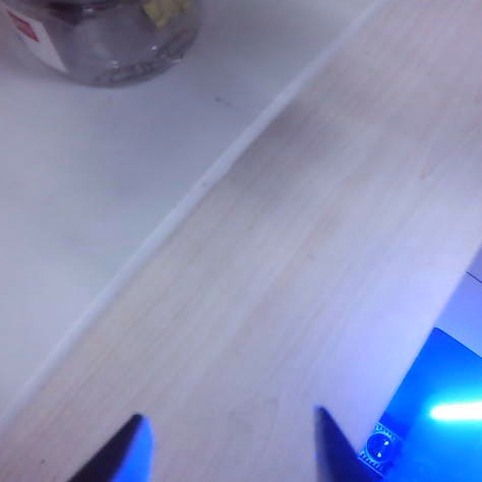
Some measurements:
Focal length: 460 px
side shift to align with the jar (inches):
3.2 to the left
TCP to the jar along tool axis (inches):
7.4
the jar up/down offset (gripper frame) (inches):
2.1 up
